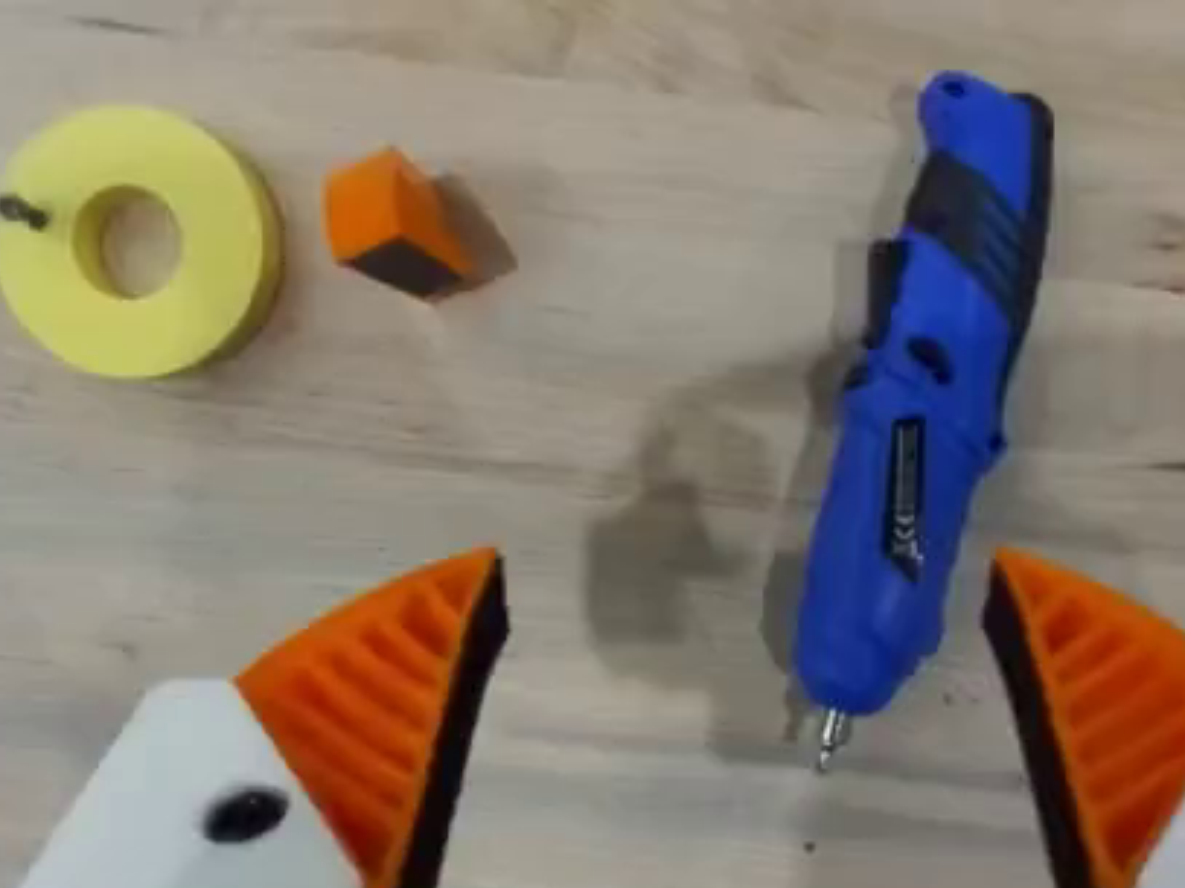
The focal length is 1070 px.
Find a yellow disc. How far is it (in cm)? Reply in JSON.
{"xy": [135, 240], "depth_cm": 36.1}
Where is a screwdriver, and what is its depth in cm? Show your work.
Position in the image: (930, 409)
Edge pixels: (861, 713), (992, 86)
Apparent span = sqrt((992 - 861)^2 + (713 - 86)^2) = 641 px
Actual span: about 19.9 cm
Distance = focal length * actual span / apparent span = 1070 * 19.9 / 641 = 33.2 cm
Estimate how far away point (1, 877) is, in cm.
38.2
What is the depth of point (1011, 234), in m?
0.329
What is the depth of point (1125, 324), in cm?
36.8
